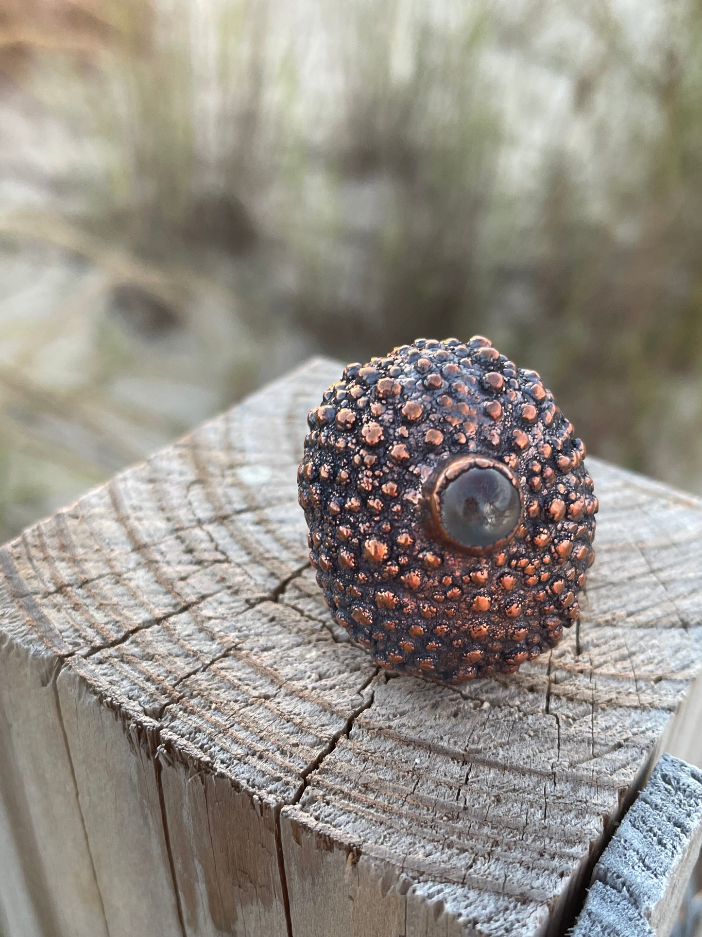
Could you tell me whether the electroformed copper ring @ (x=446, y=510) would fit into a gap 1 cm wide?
no
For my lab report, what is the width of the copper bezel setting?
1.0 cm
